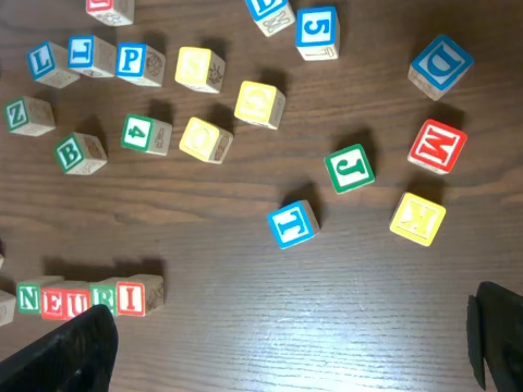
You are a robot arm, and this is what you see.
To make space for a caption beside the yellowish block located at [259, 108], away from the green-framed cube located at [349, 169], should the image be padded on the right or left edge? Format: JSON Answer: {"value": "left"}
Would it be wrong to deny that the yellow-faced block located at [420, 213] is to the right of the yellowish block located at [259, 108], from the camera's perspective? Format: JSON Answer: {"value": "yes"}
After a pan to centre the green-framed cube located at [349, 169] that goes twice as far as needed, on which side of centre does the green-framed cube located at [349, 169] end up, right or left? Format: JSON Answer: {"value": "left"}
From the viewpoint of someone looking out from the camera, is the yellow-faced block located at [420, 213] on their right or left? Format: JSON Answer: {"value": "right"}
